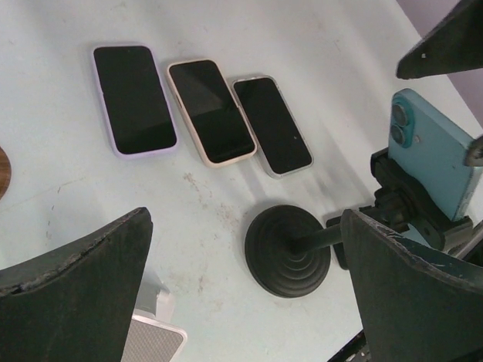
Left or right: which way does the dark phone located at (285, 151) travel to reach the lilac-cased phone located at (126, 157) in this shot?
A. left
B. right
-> A
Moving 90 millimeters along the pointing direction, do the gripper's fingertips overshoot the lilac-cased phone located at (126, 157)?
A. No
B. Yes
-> A
